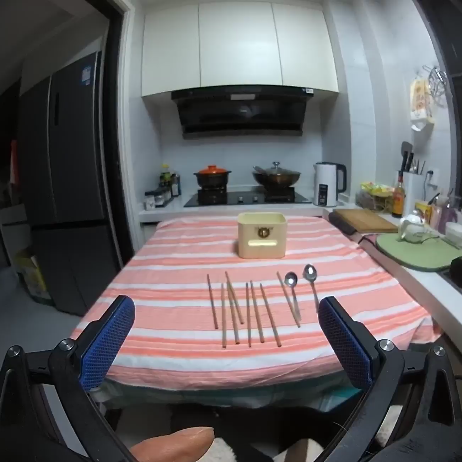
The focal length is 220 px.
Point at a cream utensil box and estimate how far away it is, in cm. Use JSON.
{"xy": [261, 230], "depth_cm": 69.8}
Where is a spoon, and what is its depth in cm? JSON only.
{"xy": [291, 279], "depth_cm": 56.9}
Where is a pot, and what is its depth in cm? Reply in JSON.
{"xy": [275, 177], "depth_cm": 126.3}
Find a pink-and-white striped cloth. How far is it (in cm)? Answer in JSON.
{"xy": [172, 348], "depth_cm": 37.6}
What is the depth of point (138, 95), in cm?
106.9
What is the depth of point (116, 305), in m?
0.094
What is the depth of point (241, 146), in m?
1.581
